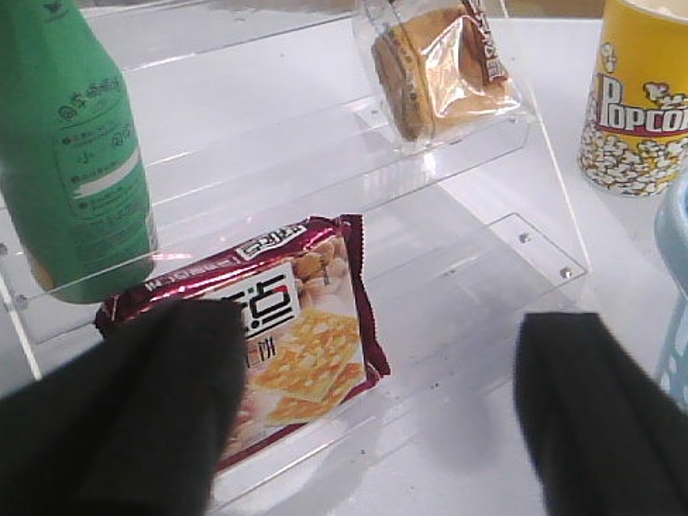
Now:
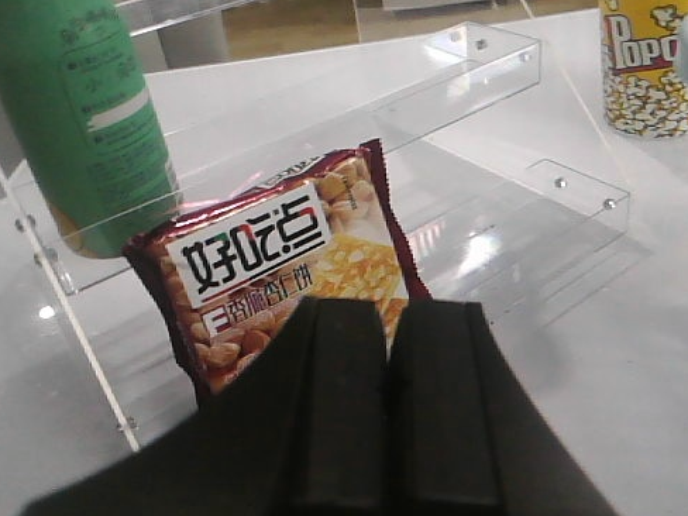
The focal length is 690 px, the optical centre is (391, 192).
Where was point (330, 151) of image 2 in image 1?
[313, 218]
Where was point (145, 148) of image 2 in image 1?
[129, 209]
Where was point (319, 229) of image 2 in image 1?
[289, 305]
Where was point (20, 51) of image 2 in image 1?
[14, 123]
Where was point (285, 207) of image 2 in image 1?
[260, 286]
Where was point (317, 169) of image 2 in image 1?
[297, 245]
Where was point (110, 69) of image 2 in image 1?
[105, 141]
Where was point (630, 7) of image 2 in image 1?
[625, 75]
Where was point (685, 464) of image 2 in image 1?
out of view
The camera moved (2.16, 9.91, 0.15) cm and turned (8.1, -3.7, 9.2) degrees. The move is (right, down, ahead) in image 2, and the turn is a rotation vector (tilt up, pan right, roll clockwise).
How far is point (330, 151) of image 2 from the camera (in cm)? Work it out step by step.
Same point in image 1: (313, 218)
Lens distortion: small
Corrected for the turn = (313, 218) rotated by (-8.1, 3.7, -9.2) degrees = (370, 325)
Shift in y = 325 − 151 = 174 px
Pixels from centre = 325 − 192 = 133 px
Depth = (focal length × move down − pixels from centre × move ahead) ÷ shift = (690 × 9.91 − 133 × 0.15) ÷ 174 = (6837.9 − 19.95) ÷ 174 = 6817.95 ÷ 174 = 39.2 cm
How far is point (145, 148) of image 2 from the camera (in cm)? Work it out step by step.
Same point in image 1: (129, 209)
Lens distortion: small
Corrected for the turn = (129, 209) rotated by (-8.1, 3.7, -9.2) degrees = (188, 344)
Shift in y = 344 − 148 = 196 px
Pixels from centre = 344 − 192 = 152 px
Depth = (focal length × move down − pixels from centre × move ahead) ÷ shift = (690 × 9.91 − 152 × 0.15) ÷ 196 = (6837.9 − 22.8) ÷ 196 = 6815.1 ÷ 196 = 34.8 cm
